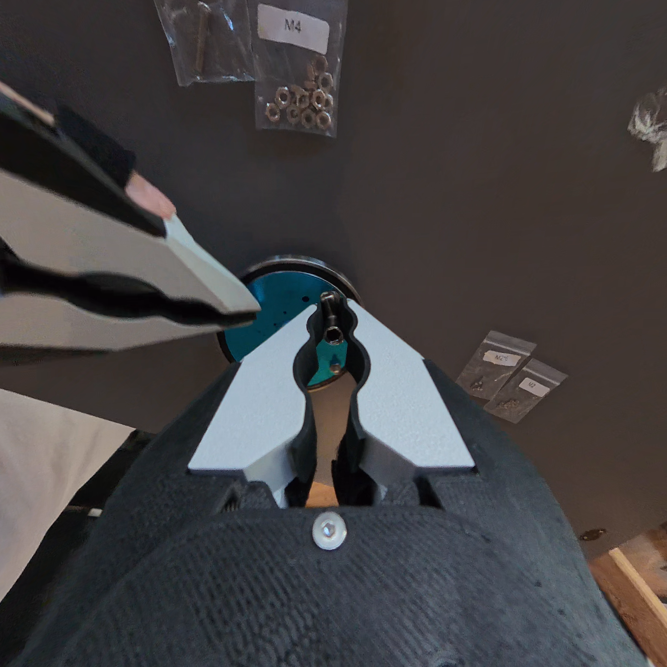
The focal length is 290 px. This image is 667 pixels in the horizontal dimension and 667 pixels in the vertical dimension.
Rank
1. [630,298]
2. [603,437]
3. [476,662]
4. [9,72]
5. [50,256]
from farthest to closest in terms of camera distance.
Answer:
[603,437] > [630,298] > [9,72] > [50,256] > [476,662]

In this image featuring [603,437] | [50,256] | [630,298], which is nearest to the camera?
[50,256]

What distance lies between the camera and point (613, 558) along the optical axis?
66.38 inches

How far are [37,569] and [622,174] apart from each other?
184.5 centimetres

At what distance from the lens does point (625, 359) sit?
0.778ft

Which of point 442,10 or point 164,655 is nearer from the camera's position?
point 164,655

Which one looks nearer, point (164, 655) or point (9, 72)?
point (164, 655)

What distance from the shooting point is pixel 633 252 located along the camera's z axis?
0.190m

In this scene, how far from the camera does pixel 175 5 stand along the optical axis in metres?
0.119

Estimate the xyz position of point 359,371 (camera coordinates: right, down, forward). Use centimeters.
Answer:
(0.9, 1.4, 10.1)

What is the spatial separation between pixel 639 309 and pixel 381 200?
0.706ft

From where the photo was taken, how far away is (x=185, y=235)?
116 millimetres

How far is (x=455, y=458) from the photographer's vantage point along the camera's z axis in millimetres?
66

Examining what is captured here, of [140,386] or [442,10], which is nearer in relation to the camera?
[442,10]

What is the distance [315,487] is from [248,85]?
1.228 metres

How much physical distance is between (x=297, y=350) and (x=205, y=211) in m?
0.112

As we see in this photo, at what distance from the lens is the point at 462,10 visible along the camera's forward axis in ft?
0.414

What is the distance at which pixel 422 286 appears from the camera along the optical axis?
0.635 feet

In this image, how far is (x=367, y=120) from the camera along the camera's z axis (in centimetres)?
14.5

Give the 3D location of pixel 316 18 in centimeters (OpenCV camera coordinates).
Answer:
(-0.7, -13.6, 12.3)

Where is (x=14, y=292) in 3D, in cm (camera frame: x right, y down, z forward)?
(-10.3, -1.3, 9.2)

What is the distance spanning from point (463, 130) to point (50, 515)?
0.555m

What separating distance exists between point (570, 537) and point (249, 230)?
17.7cm
